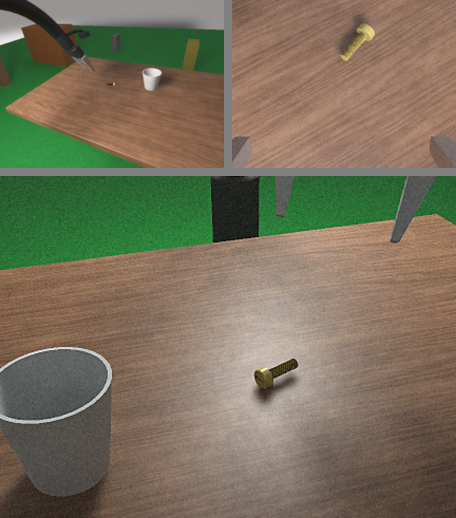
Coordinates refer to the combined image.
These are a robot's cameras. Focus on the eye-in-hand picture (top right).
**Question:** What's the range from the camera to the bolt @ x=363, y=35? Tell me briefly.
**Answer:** 26.0 cm.

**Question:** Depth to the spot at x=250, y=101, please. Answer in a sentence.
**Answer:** I'd estimate 24.3 cm.

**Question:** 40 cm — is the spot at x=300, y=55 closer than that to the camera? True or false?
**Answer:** True

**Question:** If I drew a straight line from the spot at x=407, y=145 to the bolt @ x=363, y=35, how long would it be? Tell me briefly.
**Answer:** Best guess: 12.8 cm.

